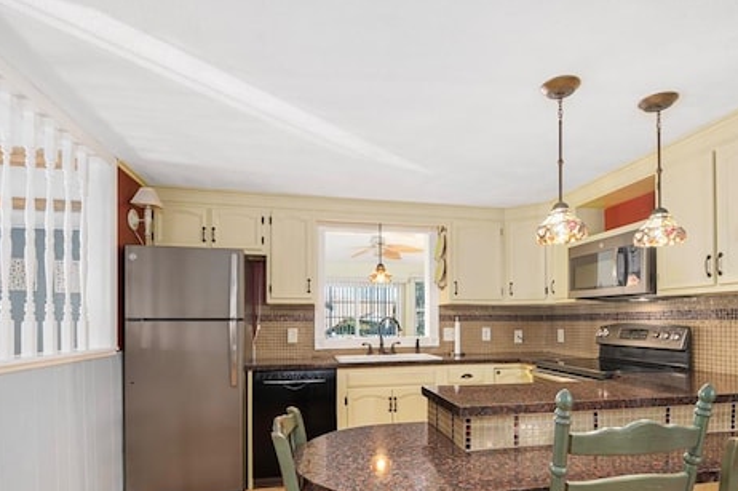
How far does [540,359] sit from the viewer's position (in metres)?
3.81

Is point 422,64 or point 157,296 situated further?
point 157,296

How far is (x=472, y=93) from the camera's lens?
210cm

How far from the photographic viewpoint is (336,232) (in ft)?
13.9

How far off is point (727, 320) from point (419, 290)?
389cm

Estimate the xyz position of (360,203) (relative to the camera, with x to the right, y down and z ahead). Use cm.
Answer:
(-7, -35, 403)

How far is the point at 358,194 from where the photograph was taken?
3849 millimetres

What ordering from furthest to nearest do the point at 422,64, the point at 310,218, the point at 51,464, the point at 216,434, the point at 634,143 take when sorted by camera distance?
the point at 310,218 > the point at 216,434 > the point at 634,143 > the point at 51,464 > the point at 422,64

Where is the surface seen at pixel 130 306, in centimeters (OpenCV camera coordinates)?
(-159, 42, 308)

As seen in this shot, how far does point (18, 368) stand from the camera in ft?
6.47

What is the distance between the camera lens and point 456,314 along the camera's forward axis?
4330mm

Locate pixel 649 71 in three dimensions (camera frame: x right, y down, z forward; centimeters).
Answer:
(115, -70, 186)

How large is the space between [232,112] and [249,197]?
1539 millimetres

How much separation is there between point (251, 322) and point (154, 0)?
8.66 feet

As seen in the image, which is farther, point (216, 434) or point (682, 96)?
point (216, 434)

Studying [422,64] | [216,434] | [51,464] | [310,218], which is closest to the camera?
[422,64]

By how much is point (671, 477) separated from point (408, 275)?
639 centimetres

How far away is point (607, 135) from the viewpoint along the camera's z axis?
2.53 m

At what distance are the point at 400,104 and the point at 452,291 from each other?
228cm

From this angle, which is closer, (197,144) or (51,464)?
(51,464)

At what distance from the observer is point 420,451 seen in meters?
1.55

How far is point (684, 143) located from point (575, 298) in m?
1.31

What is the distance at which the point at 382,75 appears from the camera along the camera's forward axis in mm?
1953
